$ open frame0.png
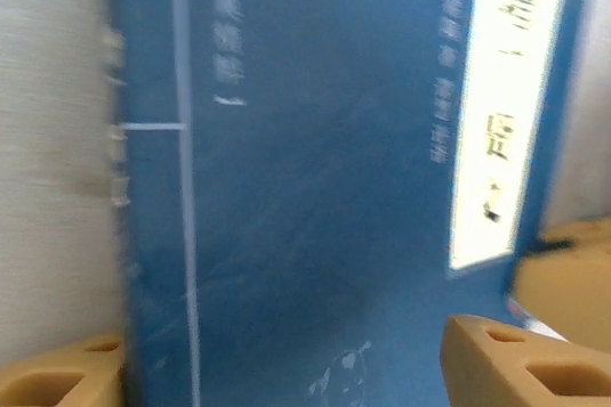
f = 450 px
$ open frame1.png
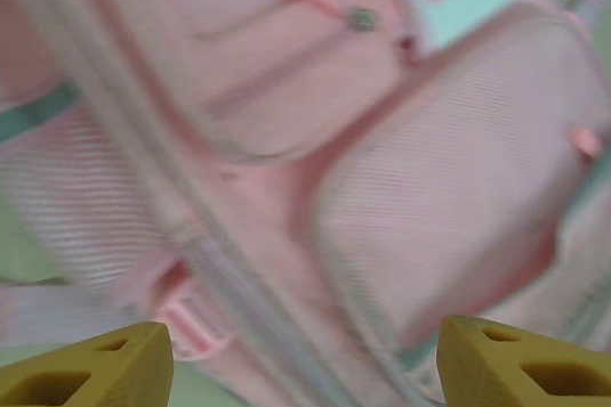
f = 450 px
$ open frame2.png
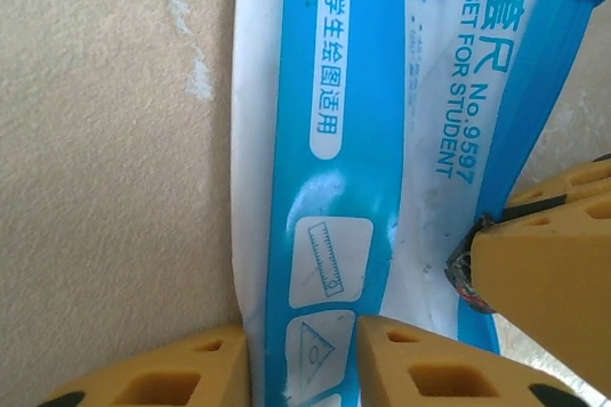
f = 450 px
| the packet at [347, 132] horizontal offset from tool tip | Right by 0.8 cm. |
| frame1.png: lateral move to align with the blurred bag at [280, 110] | Left by 0.9 cm. |
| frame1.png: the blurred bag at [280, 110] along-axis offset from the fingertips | 11.0 cm. |
